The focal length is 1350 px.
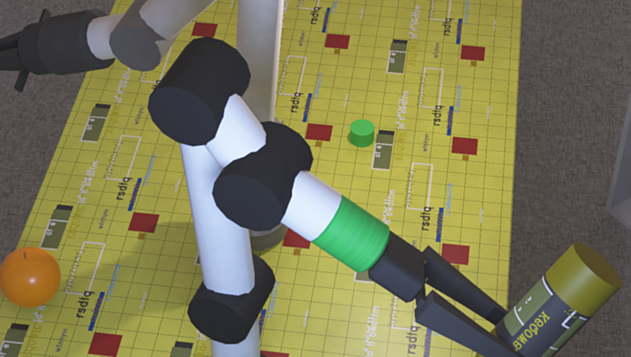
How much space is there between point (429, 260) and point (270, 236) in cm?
42.6

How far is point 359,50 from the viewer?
78.82 inches

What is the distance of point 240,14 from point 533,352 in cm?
49.1

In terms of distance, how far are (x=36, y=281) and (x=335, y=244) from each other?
512mm

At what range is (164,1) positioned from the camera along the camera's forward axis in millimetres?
1494

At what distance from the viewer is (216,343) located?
57.49 inches

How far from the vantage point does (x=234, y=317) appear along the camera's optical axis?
1391 millimetres

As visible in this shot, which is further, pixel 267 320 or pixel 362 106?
pixel 362 106

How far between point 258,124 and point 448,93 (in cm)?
74.7

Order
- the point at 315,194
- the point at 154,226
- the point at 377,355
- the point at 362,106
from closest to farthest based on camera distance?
the point at 315,194 < the point at 377,355 < the point at 154,226 < the point at 362,106

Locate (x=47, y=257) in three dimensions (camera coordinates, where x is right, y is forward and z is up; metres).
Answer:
(-0.324, 1.626, -0.096)

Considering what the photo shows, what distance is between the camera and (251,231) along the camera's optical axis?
66.63 inches

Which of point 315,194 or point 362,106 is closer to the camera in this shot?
point 315,194

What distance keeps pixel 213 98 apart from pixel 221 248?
0.201m

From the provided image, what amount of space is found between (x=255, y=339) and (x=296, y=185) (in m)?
0.299

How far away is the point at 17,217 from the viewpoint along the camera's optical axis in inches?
111.63

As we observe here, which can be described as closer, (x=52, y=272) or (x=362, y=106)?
(x=52, y=272)

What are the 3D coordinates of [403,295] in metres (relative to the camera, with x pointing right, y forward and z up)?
(0.082, 1.251, -0.109)

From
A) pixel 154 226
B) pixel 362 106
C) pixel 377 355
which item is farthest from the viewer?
pixel 362 106

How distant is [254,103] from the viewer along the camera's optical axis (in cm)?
155.5

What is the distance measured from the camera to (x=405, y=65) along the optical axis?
77.81 inches

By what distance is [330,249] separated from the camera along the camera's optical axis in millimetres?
1246

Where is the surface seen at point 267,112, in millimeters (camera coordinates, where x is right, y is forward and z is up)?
(-56, 1574, 77)
